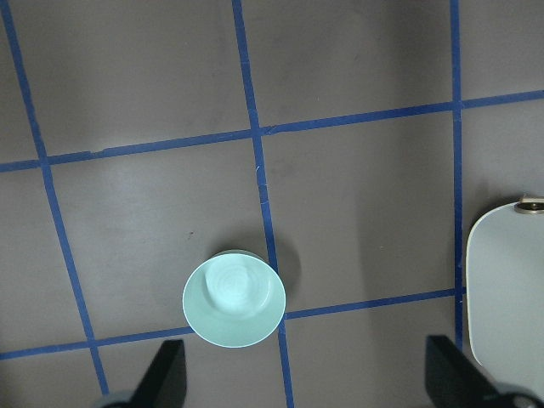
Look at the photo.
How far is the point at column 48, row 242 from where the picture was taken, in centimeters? 47.2 cm
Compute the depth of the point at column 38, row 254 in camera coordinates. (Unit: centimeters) 47.5 cm
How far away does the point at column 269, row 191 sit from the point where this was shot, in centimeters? 47.1 cm
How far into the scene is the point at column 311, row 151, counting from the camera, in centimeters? 46.2 cm
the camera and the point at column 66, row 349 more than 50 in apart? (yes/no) No
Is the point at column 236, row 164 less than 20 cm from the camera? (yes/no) No
